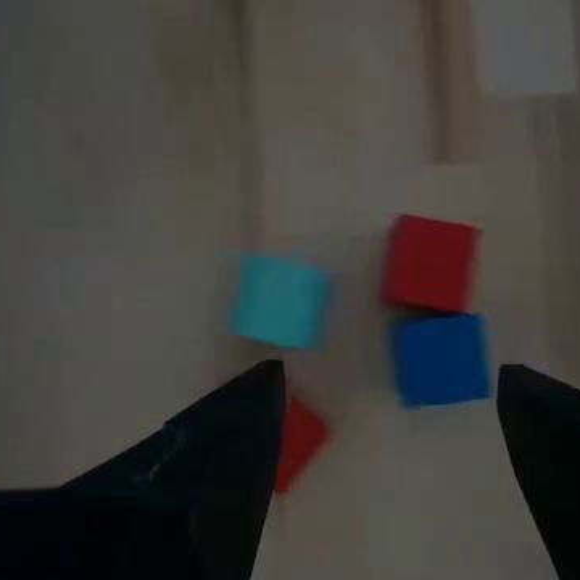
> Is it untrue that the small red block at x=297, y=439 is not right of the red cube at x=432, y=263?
no
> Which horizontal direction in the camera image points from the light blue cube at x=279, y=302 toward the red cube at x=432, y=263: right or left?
right
